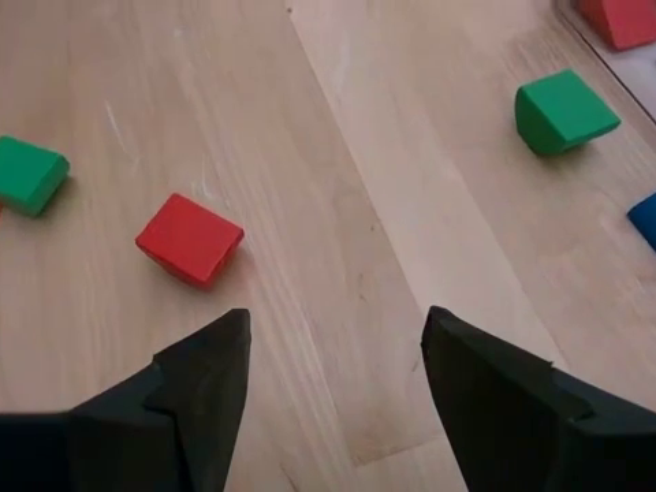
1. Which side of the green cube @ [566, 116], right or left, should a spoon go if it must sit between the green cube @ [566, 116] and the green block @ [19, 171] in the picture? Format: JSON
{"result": "left"}
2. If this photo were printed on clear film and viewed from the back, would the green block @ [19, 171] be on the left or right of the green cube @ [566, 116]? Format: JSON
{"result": "right"}
